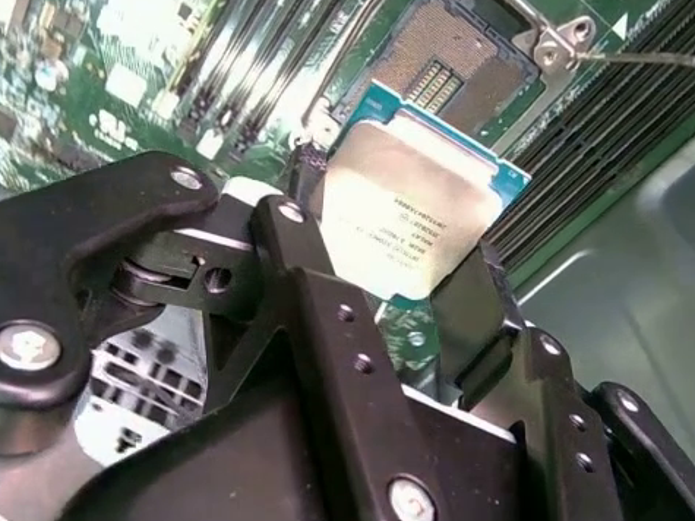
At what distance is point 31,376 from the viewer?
60mm

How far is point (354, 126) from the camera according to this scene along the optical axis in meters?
0.134

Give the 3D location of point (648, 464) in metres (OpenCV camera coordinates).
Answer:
(0.055, 0.037, 0.104)

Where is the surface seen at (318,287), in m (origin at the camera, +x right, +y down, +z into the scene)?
(-0.005, 0.004, 0.090)

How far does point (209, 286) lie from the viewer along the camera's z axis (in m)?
0.109

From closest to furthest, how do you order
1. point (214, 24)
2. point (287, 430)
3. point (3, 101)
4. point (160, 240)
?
point (287, 430) < point (160, 240) < point (214, 24) < point (3, 101)

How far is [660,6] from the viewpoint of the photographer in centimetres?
19.8

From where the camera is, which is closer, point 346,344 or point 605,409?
point 346,344

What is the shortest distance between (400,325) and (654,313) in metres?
0.119

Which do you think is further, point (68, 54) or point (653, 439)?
point (68, 54)

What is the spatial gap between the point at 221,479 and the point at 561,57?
7.60 inches

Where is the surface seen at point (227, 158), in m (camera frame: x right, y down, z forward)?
(-0.045, -0.038, 0.220)

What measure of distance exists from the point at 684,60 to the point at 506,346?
0.141m

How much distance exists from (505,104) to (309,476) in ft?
0.600

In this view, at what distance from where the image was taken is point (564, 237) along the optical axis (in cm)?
24.9

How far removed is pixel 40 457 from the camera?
63 mm

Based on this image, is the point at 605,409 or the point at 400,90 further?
the point at 400,90

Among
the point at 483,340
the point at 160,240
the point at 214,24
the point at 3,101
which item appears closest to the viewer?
the point at 160,240

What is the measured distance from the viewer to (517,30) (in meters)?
0.203

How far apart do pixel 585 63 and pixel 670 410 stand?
122 millimetres

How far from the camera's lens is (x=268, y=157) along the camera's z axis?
237 millimetres

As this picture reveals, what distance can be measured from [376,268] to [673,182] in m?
0.144

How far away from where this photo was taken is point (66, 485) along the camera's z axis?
2.43 inches
